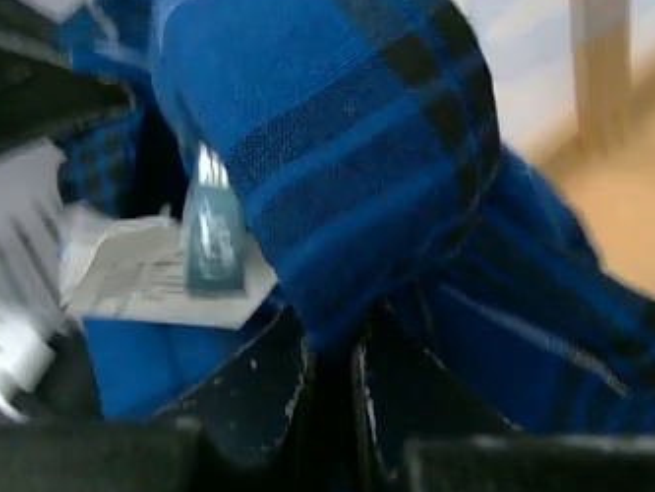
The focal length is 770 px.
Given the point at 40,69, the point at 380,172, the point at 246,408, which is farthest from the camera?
the point at 40,69

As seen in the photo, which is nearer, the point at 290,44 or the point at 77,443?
the point at 77,443

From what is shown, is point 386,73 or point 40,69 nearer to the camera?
point 386,73

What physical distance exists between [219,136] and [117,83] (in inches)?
6.17

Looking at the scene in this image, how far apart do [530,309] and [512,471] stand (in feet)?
0.381

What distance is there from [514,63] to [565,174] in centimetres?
16.4

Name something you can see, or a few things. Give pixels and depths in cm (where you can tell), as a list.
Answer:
- white label (150, 266)
- collar (339, 134): 10.4 cm

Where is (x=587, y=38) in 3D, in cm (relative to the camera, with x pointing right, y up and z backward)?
(19.2, 15.3, -55.1)

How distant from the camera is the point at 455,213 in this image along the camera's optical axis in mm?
112

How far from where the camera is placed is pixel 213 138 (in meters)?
0.105

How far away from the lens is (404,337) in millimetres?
106

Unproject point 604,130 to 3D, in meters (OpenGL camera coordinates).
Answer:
(0.241, 0.100, -0.654)

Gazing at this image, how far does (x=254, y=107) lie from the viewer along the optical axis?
106 mm

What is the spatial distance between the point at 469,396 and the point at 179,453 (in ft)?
0.188

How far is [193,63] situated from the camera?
111 mm

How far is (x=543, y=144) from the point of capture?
659 mm

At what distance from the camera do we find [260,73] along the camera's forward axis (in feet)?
0.355

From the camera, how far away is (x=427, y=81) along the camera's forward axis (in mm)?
109
